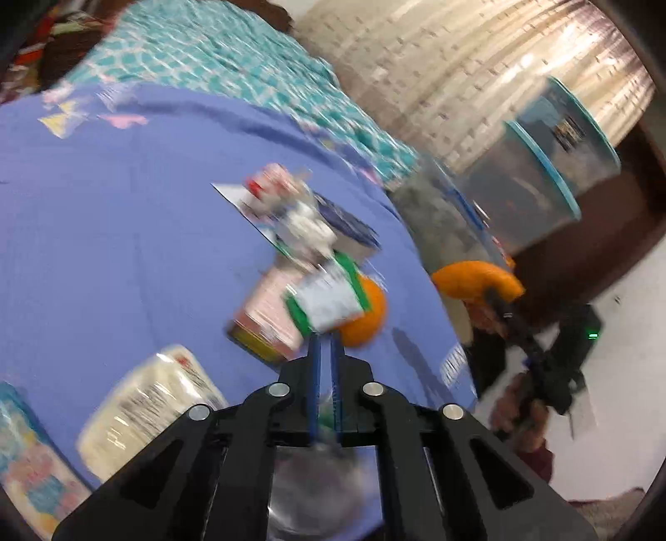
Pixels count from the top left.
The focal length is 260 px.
1. Say which is more distant from the camera: the point at (398,294) or the point at (155,146).
The point at (398,294)
2. What's the z-distance of the point at (157,240) from the camera?
19.9 cm
3. Looking at this photo, would you say the point at (119,331) is nearer to the camera than the point at (516,355)? (yes/no)
Yes
4. Verify: the point at (370,109) has smaller depth from the camera than the point at (510,266). (yes/no)
No
